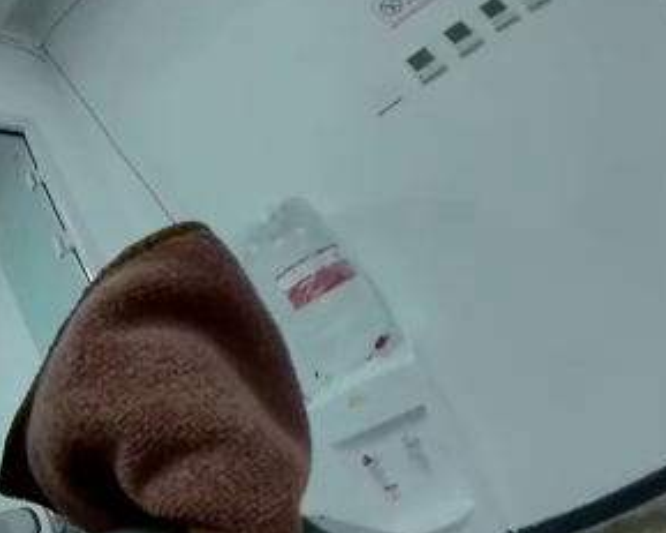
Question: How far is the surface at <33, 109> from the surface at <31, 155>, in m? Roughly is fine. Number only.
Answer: 0.31

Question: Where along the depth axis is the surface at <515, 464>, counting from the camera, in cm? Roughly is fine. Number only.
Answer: 85

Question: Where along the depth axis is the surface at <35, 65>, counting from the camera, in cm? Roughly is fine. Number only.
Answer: 131

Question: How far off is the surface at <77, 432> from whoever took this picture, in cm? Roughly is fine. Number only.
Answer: 6

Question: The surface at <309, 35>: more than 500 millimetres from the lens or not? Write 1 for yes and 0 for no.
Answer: 1

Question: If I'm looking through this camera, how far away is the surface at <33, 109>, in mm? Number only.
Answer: 1145

